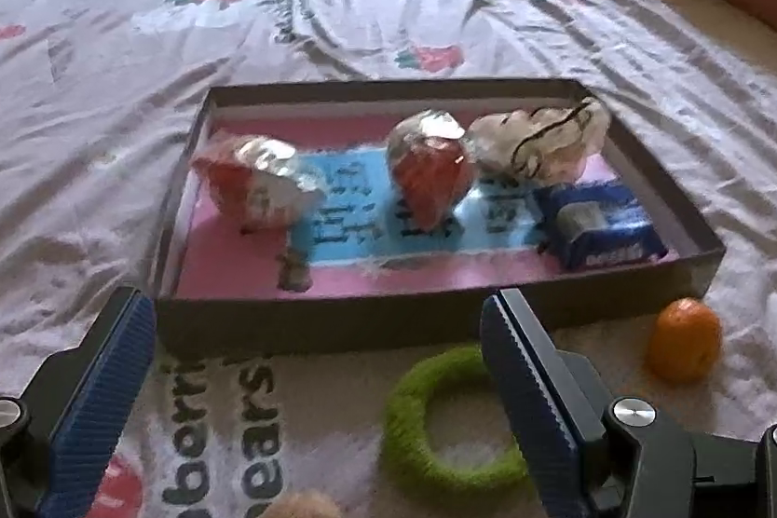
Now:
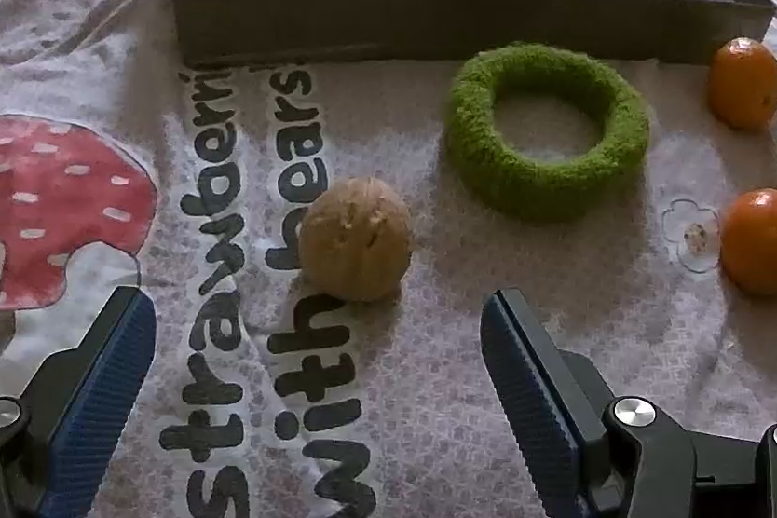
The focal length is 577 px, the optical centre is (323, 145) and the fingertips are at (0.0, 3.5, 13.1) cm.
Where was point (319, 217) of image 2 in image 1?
out of view
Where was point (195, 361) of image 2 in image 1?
out of view
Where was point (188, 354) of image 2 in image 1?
out of view
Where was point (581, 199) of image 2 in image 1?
[495, 499]
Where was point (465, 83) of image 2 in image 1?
[401, 398]
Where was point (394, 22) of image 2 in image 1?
[348, 328]
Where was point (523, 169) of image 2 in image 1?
[443, 478]
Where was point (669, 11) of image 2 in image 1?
[613, 281]
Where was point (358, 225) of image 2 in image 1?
out of view
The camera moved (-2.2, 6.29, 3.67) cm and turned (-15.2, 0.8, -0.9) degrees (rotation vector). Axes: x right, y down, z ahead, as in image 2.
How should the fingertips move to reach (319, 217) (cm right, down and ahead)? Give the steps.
Same point in image 1: out of view, so can't triangulate
Depth ≈ 15.7 cm
Right of the camera = (x - centre x) * depth / focal length = (319 - 323) * 15.7 / 577 = -0.1 cm
Down from the camera = (y - centre y) * depth / focal length = (217 - 145) * 15.7 / 577 = 2.0 cm
Offset = (right, down, depth) - fingertips = (-0.1, 2.0, 15.7) - (0.0, 3.5, 13.1) = (-0.1, -1.5, 2.6) cm
Between the fingers? no
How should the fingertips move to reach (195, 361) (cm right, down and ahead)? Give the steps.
Same point in image 1: out of view, so can't triangulate
Depth ≈ 14.7 cm
Right of the camera ≈ -3.5 cm
Down from the camera ≈ 5.9 cm
Offset = (right, down, depth) - fingertips = (-3.5, 5.9, 14.7) - (0.0, 3.5, 13.1) = (-3.5, 2.4, 1.6) cm
Between the fingers? no
